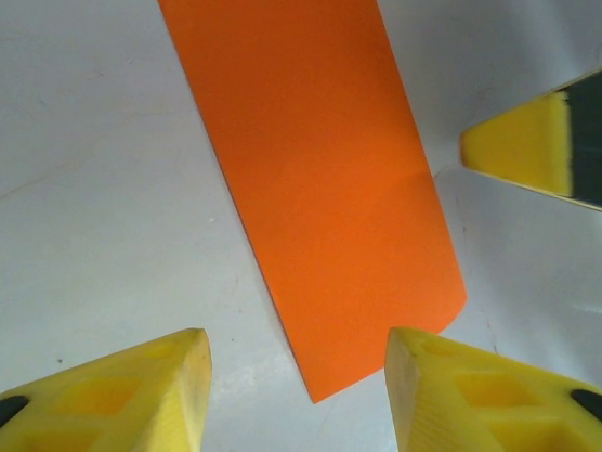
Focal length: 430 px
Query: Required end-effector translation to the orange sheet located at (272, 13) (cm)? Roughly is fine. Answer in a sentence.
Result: The fingertips need to go 1 centimeter to the left, 6 centimeters up and 12 centimeters forward.
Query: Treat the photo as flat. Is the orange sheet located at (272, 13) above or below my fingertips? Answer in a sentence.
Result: The orange sheet located at (272, 13) appears above the fingertips in the photo.
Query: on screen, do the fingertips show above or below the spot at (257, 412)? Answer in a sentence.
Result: In the photo, the fingertips are above the spot at (257, 412).
